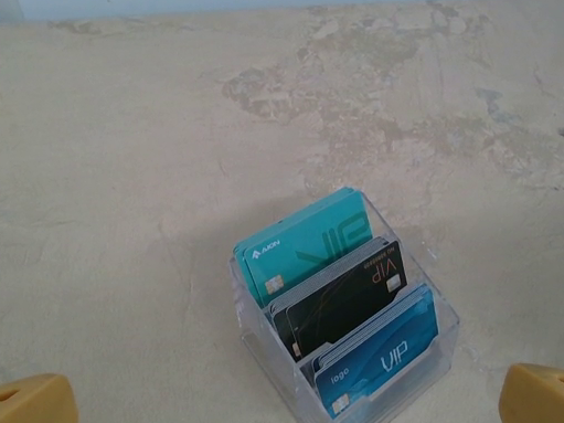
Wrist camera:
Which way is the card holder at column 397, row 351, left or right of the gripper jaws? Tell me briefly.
Hmm, right.

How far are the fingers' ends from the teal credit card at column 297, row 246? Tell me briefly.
Something like 0.16 m.

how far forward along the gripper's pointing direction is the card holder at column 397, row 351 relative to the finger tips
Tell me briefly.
0.13 m along the approach axis.

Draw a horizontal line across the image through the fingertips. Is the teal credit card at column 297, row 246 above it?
Yes.

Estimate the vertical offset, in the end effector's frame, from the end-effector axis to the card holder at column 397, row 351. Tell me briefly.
Move 0.10 m down.

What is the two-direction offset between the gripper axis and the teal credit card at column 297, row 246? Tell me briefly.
The gripper should go 0.01 m right and 0.05 m down.

